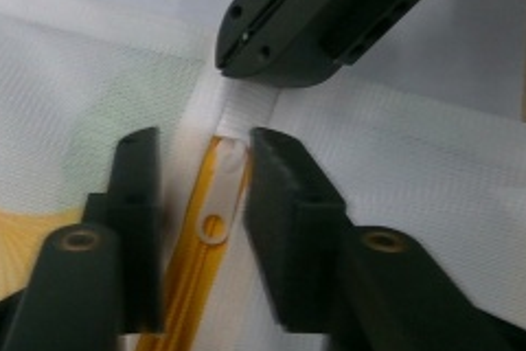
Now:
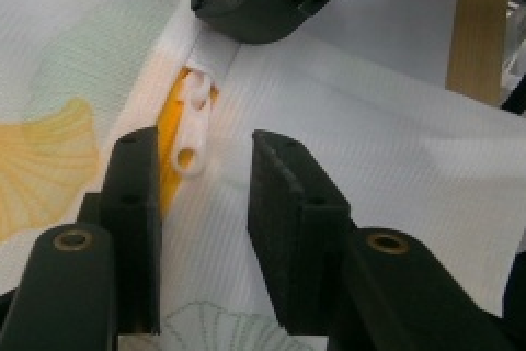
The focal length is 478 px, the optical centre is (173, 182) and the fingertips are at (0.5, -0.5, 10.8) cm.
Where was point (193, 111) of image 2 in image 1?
[224, 176]
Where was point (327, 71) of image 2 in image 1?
[378, 114]
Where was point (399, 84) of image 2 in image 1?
[464, 123]
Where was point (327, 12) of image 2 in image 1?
[376, 53]
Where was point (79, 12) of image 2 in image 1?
[106, 84]
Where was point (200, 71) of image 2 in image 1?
[232, 138]
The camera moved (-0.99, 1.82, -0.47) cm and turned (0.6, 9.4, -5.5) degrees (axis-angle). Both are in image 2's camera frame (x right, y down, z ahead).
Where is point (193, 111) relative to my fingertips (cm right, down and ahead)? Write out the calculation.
In image 1: (224, 176)
Lens distortion: small
Without the rotation = (224, 176) rotated by (-0.6, -9.4, 5.5) degrees = (146, 182)
Disparity in y = 182 - 111 = 71 px
Pixels from centre = 182 - 182 = 0 px
Depth = (focal length * move down - pixels from centre * move ahead) / disparity = (478 * 1.82 - 0 * (-0.47)) / 71 = (869.96 - 0) / 71 = 869.96 / 71 = 12.3 cm
Right of the camera = (x - centre x) * depth / focal length = (193 - 173) * 12.3 / 478 = 0.5 cm
Down from the camera = (y - centre y) * depth / focal length = (111 - 182) * 12.3 / 478 = -1.8 cm
Offset = (right, down, depth) - fingertips = (0.5, -1.8, 12.3) - (0.5, -0.5, 10.8) = (0.0, -1.3, 1.5) cm
Between the fingers? no
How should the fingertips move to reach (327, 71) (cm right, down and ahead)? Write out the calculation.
In image 1: (378, 114)
Lens distortion: small
Without the rotation = (378, 114) rotated by (-0.6, -9.4, 5.5) degrees = (295, 138)
Disparity in y = 138 - 71 = 67 px
Pixels from centre = 138 - 182 = -44 px
Depth = (focal length * move down - pixels from centre * move ahead) / disparity = (478 * 1.82 - (-44) * (-0.47)) / 67 = (869.96 - 20.68) / 67 = 849.28 / 67 = 12.7 cm
Right of the camera = (x - centre x) * depth / focal length = (327 - 173) * 12.7 / 478 = 4.1 cm
Down from the camera = (y - centre y) * depth / focal length = (71 - 182) * 12.7 / 478 = -2.9 cm
Offset = (right, down, depth) - fingertips = (4.1, -2.9, 12.7) - (0.5, -0.5, 10.8) = (3.6, -2.4, 1.9) cm
Between the fingers? no
